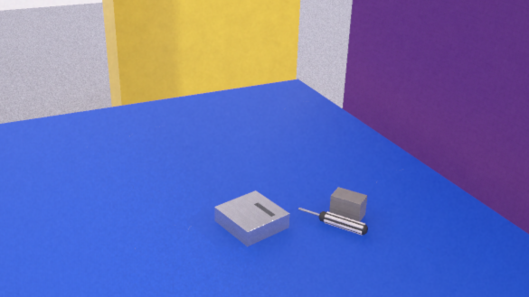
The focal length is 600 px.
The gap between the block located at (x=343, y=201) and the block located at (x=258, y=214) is 7.3 centimetres.
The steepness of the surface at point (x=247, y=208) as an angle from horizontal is 0 degrees.
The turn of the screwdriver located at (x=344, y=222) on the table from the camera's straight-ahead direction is 62 degrees.
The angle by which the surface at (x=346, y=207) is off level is 90 degrees.
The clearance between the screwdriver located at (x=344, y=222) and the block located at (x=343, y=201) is 1.2 centimetres.
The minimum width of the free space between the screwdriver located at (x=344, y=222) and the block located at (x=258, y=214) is 3.5 centimetres.
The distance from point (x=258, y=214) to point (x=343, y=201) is 13.1 centimetres.
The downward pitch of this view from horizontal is 27 degrees.
